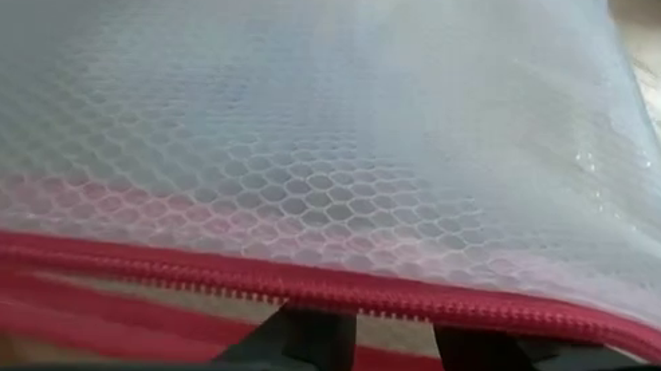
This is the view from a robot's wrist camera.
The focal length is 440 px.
[request] Given 2cm, is point (138, 366) nearer the camera than that? Return a boolean.
[reply] False
[request] For point (595, 50) and point (44, 355), which is farther from the camera?
[reply] Point (595, 50).
[request] How far is point (472, 20) from where the picture was taken (centimeters)?
[reply] ~17.8cm.
[request] Tell me how far into the scene point (520, 14) sits, measured from the camera. Measure in centimeters.
[reply] ~18.4cm.
[request] Using depth, how far is point (490, 3) from point (520, 14) (centimeters)?
[reply] ~1.4cm.
[request] Now find how far point (629, 98) is from point (472, 20). Measure in centimeters.
[reply] ~7.1cm.
[request] How far into the scene is point (490, 3), counting from the camera (centimeters)?
[reply] ~18.5cm.
[request] Find the distance between point (629, 98) and the camera. Measure in centimeters.
[reply] ~16.8cm.
